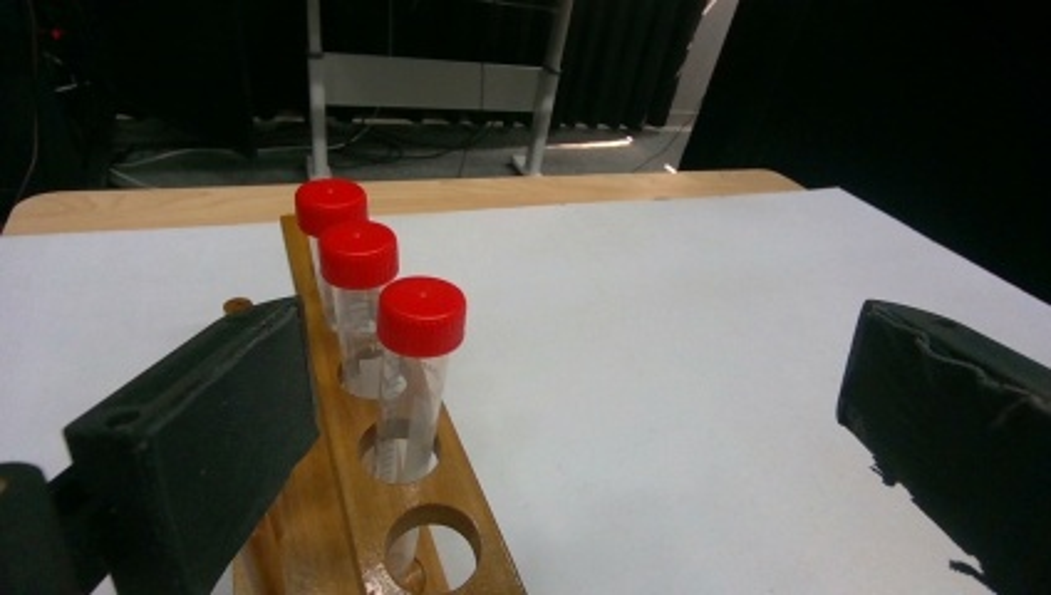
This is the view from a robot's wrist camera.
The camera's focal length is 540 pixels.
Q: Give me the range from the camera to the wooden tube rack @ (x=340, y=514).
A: 141 mm
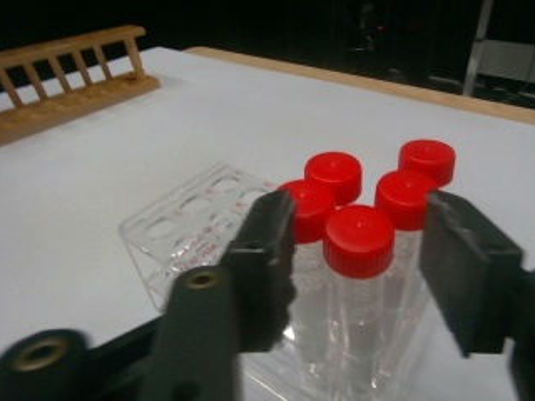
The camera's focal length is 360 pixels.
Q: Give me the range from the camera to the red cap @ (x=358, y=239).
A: 89 mm
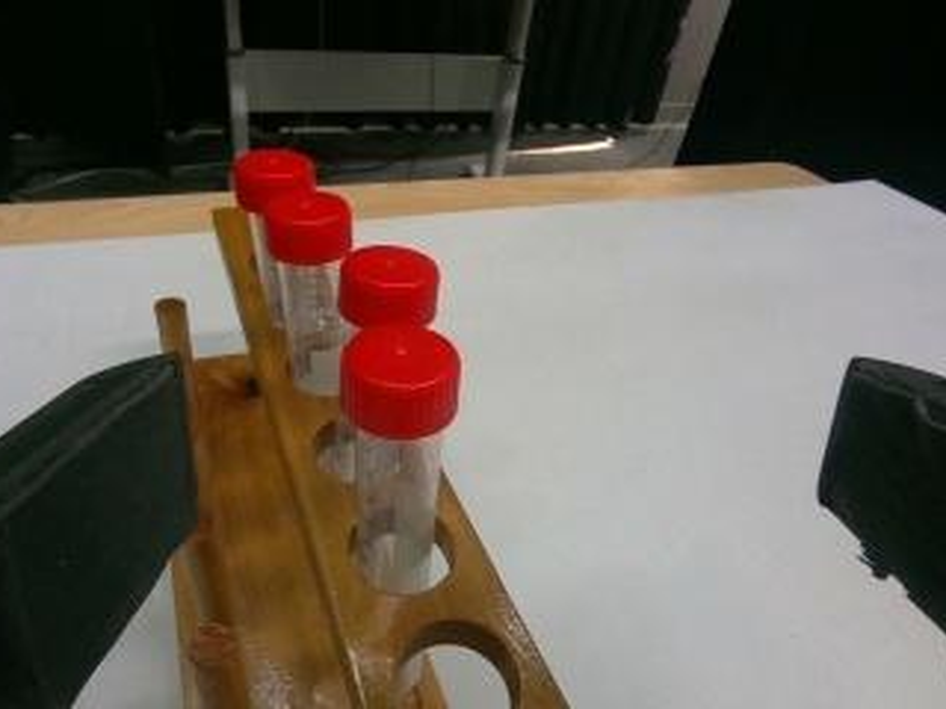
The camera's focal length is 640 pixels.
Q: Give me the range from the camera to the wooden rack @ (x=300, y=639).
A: 188 mm
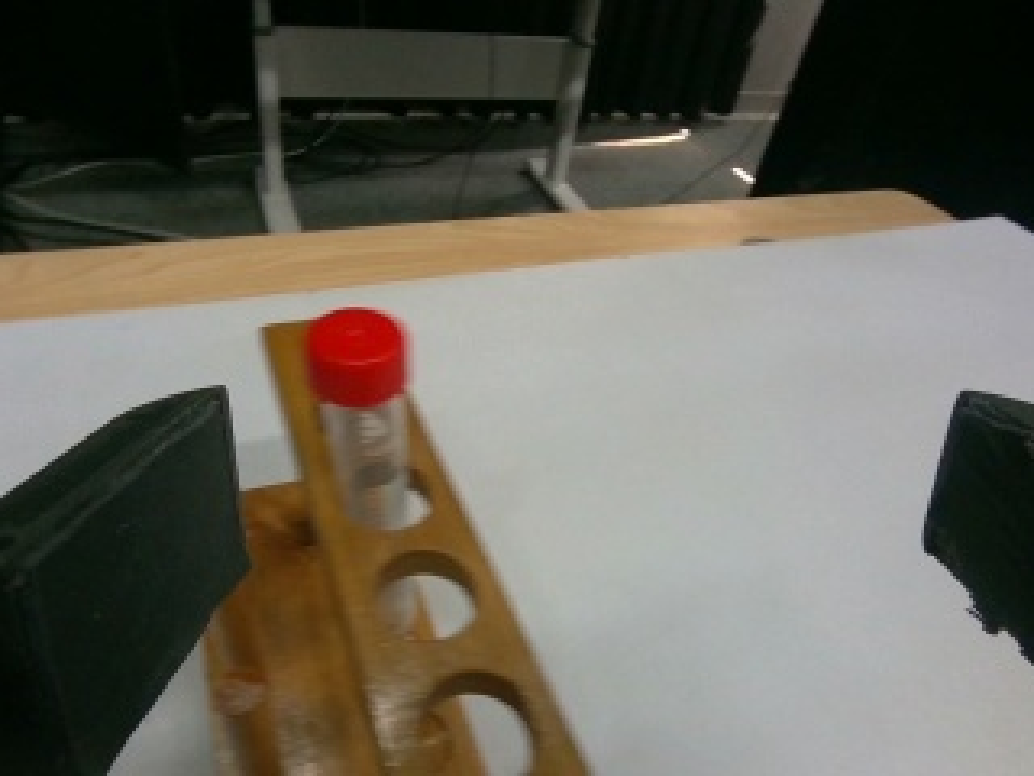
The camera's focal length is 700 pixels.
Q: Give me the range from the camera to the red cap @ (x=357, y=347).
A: 137 mm
